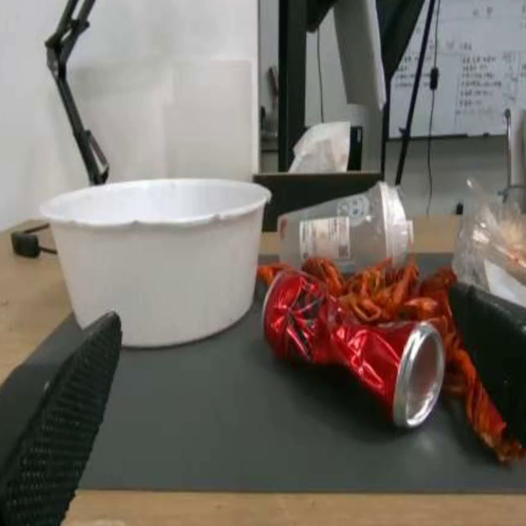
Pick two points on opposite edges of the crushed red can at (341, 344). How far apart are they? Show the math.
Actual size ~ 13.1 cm
Opposite edges: (262, 313), (441, 385)
Size in the image = sqrt((441 - 262)**2 + (385 - 313)**2) = 193 px
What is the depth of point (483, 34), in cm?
220.5
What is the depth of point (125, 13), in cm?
73.1
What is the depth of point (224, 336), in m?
0.368
